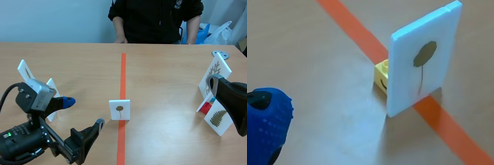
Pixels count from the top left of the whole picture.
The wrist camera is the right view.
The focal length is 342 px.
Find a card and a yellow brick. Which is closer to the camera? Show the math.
Card: pixel (424, 58), depth ≈ 22.9 cm
Yellow brick: pixel (380, 76), depth ≈ 26.5 cm
Comparison: 22.9 < 26.5
Closer to the camera: card
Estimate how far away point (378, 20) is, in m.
0.32
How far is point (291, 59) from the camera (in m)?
0.28
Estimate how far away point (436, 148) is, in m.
0.25
